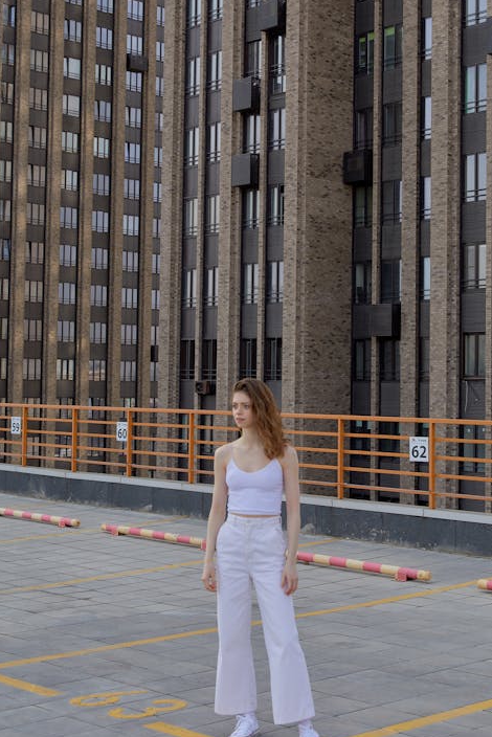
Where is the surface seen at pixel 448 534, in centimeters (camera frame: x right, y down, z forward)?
(242, 198, 1476)

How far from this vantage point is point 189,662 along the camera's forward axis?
9118mm

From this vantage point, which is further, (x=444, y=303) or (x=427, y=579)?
(x=444, y=303)

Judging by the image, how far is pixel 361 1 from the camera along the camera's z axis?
177 feet

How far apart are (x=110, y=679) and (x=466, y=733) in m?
2.61

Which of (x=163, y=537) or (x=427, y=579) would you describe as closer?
(x=427, y=579)

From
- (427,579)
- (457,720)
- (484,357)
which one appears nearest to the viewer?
(457,720)

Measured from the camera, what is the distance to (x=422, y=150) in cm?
4992

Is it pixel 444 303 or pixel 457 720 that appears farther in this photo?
pixel 444 303

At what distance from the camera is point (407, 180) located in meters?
50.1

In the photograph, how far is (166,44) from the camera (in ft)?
206

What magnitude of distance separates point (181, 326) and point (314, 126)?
41.9 ft

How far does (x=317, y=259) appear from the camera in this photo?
2085 inches

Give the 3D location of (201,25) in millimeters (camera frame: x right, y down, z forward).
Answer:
(-2218, -17031, 60796)

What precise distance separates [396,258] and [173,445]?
15.8 metres

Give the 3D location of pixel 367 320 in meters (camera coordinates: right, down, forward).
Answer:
(5.12, -2.00, 51.69)

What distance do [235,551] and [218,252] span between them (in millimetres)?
52190

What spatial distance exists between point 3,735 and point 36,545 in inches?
341

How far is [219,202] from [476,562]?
4621 cm

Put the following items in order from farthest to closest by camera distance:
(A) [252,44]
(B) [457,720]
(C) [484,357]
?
(A) [252,44]
(C) [484,357]
(B) [457,720]

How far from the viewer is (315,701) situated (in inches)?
313

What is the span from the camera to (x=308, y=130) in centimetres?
5283

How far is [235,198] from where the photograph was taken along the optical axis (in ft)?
188
